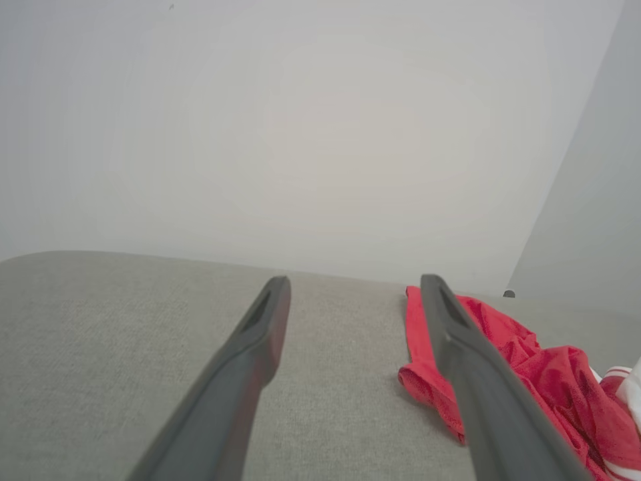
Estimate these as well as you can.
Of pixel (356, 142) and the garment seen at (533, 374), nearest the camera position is the garment seen at (533, 374).
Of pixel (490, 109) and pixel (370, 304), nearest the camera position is pixel (370, 304).
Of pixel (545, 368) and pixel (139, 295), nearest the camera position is pixel (545, 368).
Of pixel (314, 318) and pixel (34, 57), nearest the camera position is pixel (314, 318).
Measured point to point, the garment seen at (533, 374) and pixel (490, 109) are 18 inches apart.
